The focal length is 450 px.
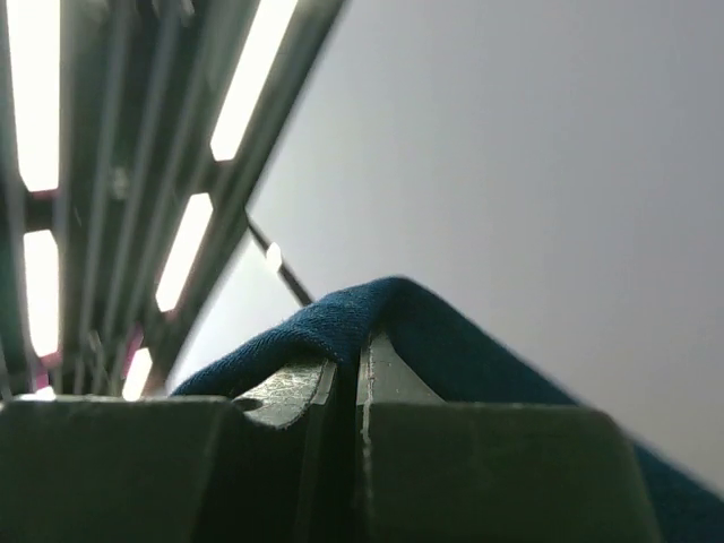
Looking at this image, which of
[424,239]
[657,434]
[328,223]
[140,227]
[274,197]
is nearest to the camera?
[657,434]

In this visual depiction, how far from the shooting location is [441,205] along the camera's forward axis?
719 mm

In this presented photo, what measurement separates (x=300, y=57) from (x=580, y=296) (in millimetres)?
1044

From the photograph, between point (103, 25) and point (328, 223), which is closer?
point (328, 223)

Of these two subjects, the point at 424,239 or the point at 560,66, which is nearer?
the point at 560,66

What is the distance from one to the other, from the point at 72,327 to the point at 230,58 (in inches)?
75.42

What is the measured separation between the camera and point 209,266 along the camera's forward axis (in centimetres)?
193.7

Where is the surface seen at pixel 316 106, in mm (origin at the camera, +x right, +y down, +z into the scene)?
(-103, -307, 841)

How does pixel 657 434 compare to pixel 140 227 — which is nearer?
pixel 657 434

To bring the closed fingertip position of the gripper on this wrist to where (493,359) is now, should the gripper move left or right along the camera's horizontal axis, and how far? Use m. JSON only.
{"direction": "right", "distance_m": 0.047}

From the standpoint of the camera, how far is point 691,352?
551mm

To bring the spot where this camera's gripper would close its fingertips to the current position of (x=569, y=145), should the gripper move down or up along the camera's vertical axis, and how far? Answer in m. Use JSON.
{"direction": "up", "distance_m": 0.178}

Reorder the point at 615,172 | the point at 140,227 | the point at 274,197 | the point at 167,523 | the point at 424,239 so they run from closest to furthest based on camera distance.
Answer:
the point at 167,523 < the point at 615,172 < the point at 424,239 < the point at 274,197 < the point at 140,227

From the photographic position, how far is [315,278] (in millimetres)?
965

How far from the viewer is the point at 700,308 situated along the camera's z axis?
531 mm

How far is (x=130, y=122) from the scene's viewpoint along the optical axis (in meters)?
1.681

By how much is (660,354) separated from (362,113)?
0.581 m

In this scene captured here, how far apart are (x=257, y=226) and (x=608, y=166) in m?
0.758

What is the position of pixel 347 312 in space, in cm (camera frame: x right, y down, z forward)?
(-0.6, 1.2, 11.9)

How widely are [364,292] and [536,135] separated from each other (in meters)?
0.547

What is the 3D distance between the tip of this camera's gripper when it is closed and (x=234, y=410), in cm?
11.1

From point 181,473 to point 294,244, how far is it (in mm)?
963

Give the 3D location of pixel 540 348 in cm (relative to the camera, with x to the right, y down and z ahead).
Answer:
(26.1, 12.3, 68.3)

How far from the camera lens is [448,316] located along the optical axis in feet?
0.488

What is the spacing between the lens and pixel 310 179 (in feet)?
2.935

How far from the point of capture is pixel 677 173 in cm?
50.6

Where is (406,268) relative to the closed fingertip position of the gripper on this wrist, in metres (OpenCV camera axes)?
(0.071, -0.019, 0.658)
